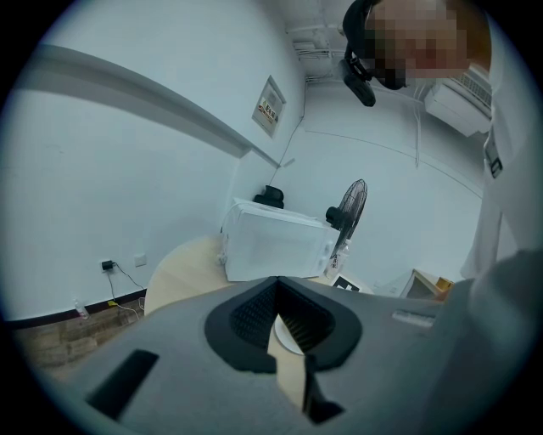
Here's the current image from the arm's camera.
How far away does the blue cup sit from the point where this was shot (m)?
not in the image

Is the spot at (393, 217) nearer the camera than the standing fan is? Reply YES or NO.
NO

